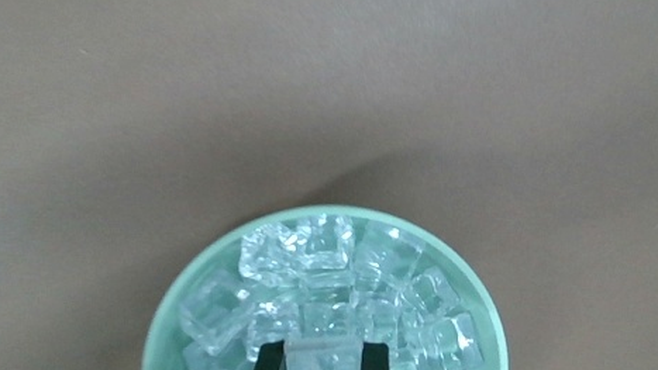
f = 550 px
estimated width of the ice located at (213, 313):
28 millimeters.
sensor-to-ice located at (213, 313) distance:
211 millimeters.
